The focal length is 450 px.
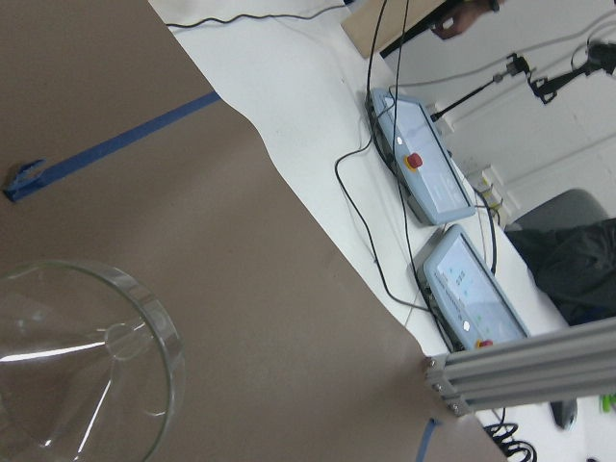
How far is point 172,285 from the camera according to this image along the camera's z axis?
0.321 m

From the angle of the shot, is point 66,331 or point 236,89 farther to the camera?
point 236,89

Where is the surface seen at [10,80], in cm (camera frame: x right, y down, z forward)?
(-19.9, -10.2, 29.6)

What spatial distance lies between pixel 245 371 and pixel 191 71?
0.272 metres

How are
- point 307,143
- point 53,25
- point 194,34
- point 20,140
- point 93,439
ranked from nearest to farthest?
point 93,439, point 20,140, point 53,25, point 194,34, point 307,143

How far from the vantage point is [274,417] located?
0.337m

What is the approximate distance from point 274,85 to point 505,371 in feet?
1.625

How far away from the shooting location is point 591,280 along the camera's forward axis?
102.6 centimetres

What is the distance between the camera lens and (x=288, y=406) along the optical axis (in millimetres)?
350

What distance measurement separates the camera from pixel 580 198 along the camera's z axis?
4.758 feet

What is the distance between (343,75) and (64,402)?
0.733 m

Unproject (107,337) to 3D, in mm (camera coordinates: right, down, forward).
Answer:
(-124, 65, 277)

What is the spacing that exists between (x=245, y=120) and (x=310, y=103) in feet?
1.025

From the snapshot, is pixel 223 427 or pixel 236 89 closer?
pixel 223 427

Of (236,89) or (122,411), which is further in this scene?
(236,89)

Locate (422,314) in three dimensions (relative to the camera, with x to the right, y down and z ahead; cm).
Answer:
(18.1, 13.0, 71.0)

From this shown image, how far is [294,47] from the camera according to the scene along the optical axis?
75.7cm

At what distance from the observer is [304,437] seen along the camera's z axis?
0.348 m

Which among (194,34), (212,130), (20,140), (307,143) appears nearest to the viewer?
(20,140)

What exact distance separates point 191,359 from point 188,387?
0.73 inches

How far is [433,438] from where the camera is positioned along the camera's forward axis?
1.493 ft

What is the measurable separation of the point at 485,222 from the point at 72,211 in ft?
2.993

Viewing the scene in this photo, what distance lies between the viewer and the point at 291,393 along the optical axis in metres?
0.356
